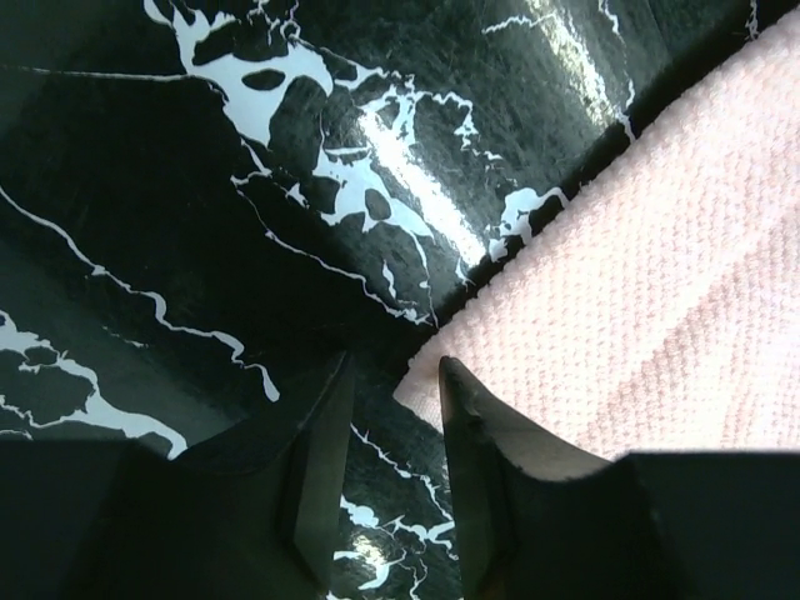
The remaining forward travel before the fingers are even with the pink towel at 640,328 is 0.9 inches.
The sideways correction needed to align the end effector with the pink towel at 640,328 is 3.4 inches right.
